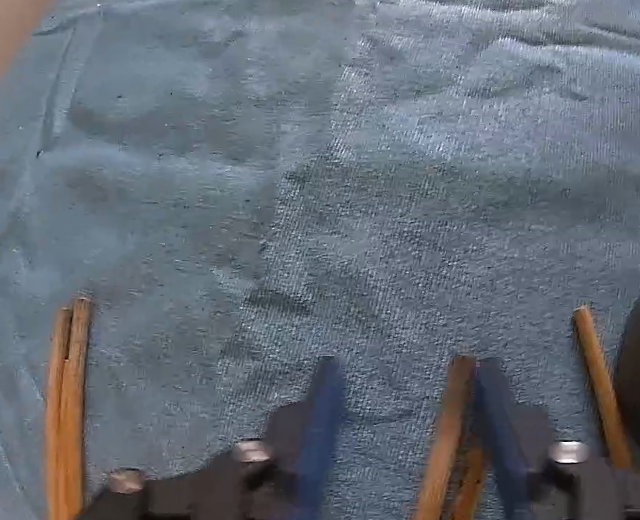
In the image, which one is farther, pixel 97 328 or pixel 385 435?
pixel 97 328

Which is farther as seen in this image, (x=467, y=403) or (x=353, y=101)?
(x=353, y=101)

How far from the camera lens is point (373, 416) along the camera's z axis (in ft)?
0.406

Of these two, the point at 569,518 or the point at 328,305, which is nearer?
the point at 569,518

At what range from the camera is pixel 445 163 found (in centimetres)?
13.9

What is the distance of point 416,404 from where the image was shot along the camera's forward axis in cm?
12.2

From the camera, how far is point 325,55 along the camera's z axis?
0.549ft

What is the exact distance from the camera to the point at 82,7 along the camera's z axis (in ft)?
0.815

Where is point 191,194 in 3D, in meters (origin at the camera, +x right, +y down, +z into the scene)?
(-0.051, -0.025, 0.163)

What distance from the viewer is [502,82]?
0.143 meters

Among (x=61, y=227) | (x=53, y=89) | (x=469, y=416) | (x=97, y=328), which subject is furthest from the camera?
(x=53, y=89)

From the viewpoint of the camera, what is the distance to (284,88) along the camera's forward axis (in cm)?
16.7

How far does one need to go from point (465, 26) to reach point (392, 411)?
0.499 ft

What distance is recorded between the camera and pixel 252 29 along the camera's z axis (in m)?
0.184

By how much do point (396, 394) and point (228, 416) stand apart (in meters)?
0.056

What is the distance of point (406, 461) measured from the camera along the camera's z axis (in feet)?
0.385

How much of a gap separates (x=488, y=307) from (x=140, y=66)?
203 mm

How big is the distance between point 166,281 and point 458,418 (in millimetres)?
112

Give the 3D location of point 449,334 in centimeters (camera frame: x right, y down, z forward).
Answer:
(3.8, 2.3, 12.5)

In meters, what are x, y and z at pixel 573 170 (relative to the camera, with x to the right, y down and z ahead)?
(0.085, -0.031, 0.127)

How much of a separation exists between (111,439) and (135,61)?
0.182 meters

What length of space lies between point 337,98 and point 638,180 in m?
0.116

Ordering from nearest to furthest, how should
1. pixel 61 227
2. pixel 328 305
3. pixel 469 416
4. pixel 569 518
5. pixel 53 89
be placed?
pixel 569 518 → pixel 469 416 → pixel 328 305 → pixel 61 227 → pixel 53 89
